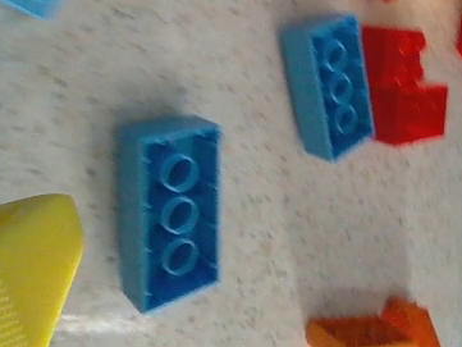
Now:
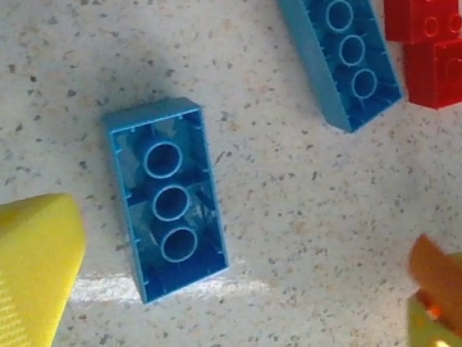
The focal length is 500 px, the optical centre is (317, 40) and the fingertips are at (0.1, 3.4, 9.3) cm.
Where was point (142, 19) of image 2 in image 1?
[165, 37]
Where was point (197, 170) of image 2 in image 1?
[202, 185]
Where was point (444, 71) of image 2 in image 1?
[406, 115]
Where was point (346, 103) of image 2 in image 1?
[330, 134]
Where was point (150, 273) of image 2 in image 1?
[153, 284]
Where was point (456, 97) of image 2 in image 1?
[411, 139]
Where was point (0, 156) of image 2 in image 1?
[15, 157]
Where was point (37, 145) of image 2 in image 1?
[52, 148]
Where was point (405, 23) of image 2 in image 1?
[378, 69]
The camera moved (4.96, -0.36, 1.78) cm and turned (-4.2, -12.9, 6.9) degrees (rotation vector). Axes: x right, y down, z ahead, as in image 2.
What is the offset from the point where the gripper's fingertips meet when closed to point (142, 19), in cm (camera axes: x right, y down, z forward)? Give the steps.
Same point in image 1: (165, 37)
Lens distortion: small
Without the rotation = (165, 37) rotated by (4.2, 12.9, -6.9) degrees = (280, 12)
Parallax in x = 280 − 142 = 138 px
Pixels from centre = 280 − 317 = -37 px
Depth = (focal length × move right − pixels from centre × move ahead) ÷ parallax = (500 × 4.96 − (-37) × 1.78) ÷ 138 = (2480 − (-65.86)) ÷ 138 = 2545.86 ÷ 138 = 18.4 cm
Right of the camera = (x − centre x) × depth ÷ focal length = (142 − 317) × 18.4 ÷ 500 = -6.4 cm
Down from the camera = (y − centre y) × depth ÷ focal length = (19 − 40) × 18.4 ÷ 500 = -0.8 cm
Offset = (right, down, depth) − fingertips = (-6.4, -0.8, 18.4) − (0.1, 3.4, 9.3) = (-6.5, -4.2, 9.1) cm
Would the fingertips close on that exact spot? no
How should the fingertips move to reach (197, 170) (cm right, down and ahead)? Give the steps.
Same point in image 1: (202, 185)
Lens distortion: small
Without the rotation = (202, 185) rotated by (4.2, 12.9, -6.9) degrees = (333, 149)
Parallax in x = 333 − 197 = 136 px
Pixels from centre = 333 − 317 = 16 px
Depth = (focal length × move right − pixels from centre × move ahead) ÷ parallax = (500 × 4.96 − 16 × 1.78) ÷ 136 = (2480 − 28.48) ÷ 136 = 2451.52 ÷ 136 = 18.0 cm
Right of the camera = (x − centre x) × depth ÷ focal length = (197 − 317) × 18.0 ÷ 500 = -4.3 cm
Down from the camera = (y − centre y) × depth ÷ focal length = (170 − 40) × 18.0 ÷ 500 = 4.7 cm
Offset = (right, down, depth) − fingertips = (-4.3, 4.7, 18.0) − (0.1, 3.4, 9.3) = (-4.4, 1.3, 8.7) cm
Would the fingertips close on that exact spot? no
